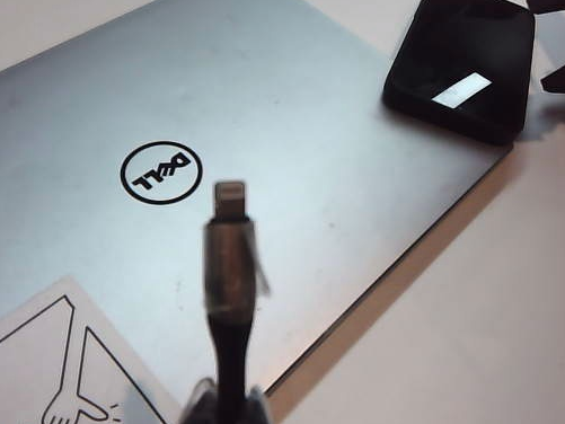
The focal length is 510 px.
From this vantage point, how far off is the surface at column 96, row 316 (millimeters)?
213
Which would the camera see as farther away: the surface at column 209, row 117 or the surface at column 265, row 264?
surface at column 209, row 117
what depth is the surface at column 450, row 132 at
Give it in millimeters.
292
Of the two, the surface at column 3, row 120 and the surface at column 74, row 252, which one is farther back?
surface at column 3, row 120
Tell me if the surface at column 91, row 192 is nearer to the camera than 500 mm. Reply YES or NO.
YES
